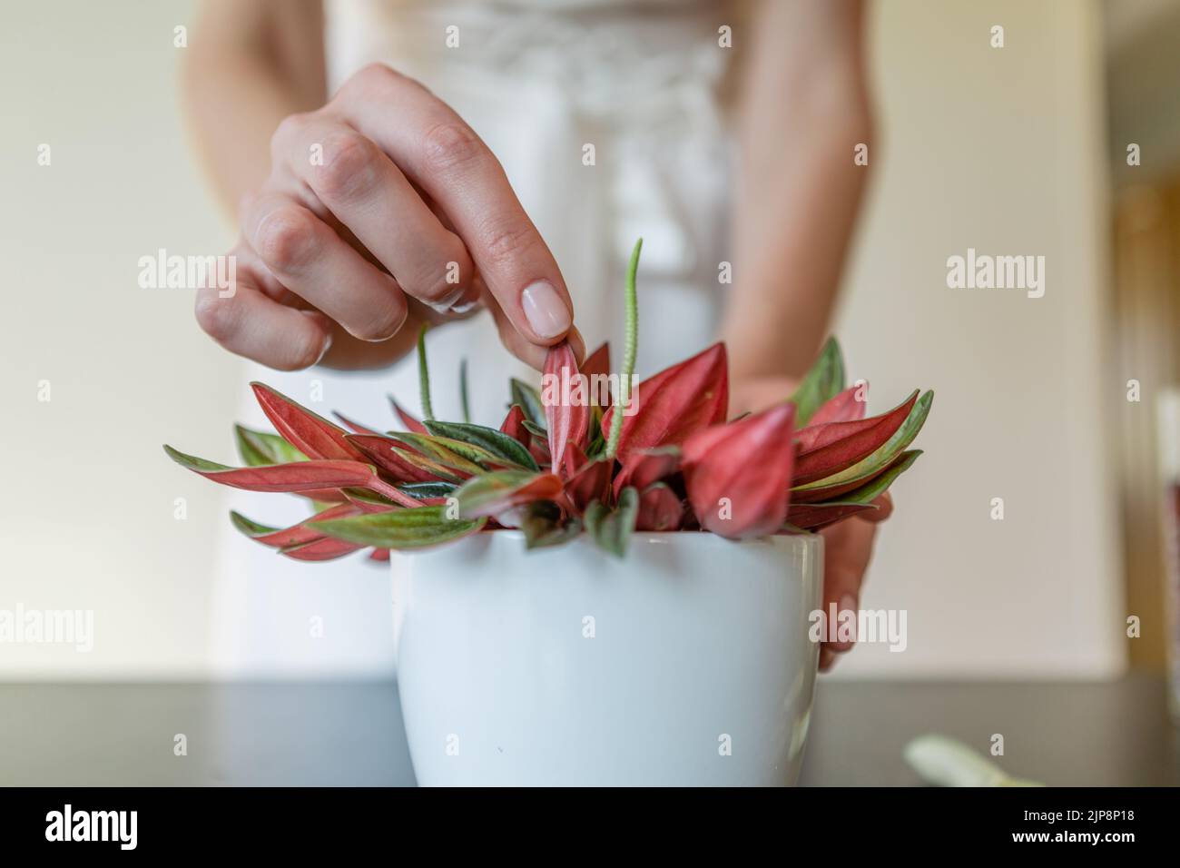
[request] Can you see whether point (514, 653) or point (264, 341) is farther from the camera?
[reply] It would be point (264, 341).
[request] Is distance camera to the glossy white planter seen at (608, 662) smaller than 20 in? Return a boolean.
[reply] true
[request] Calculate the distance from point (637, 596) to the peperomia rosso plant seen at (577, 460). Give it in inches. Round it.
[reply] Just about 2 in.
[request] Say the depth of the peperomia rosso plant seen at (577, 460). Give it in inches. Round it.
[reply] 15 in.
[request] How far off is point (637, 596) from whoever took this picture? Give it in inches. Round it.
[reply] It's about 14 in away.
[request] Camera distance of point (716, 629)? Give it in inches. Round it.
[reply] Its depth is about 14 in.
